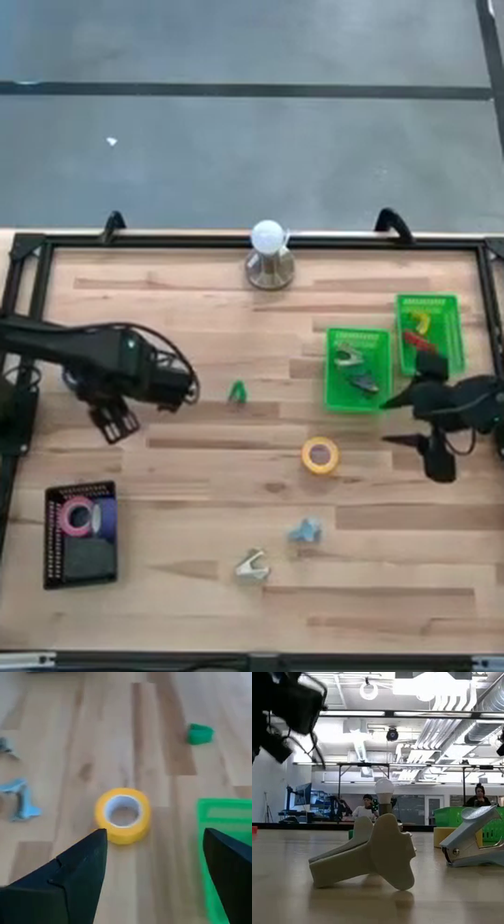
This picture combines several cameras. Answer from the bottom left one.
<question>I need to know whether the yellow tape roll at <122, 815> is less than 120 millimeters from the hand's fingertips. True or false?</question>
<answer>False</answer>
